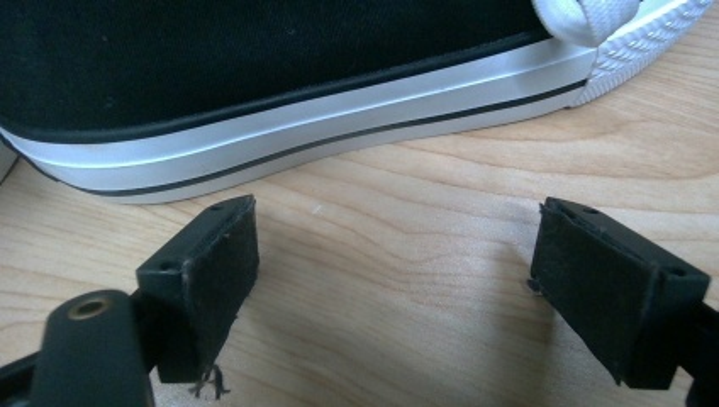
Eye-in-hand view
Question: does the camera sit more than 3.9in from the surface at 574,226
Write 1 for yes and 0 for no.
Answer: 0

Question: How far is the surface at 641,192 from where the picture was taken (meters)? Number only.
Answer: 0.115

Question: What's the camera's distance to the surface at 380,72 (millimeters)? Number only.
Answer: 95

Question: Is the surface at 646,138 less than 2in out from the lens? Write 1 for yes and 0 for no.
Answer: 0

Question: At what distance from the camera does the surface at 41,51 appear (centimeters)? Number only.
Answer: 7.2

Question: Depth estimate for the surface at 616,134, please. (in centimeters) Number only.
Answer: 12.5

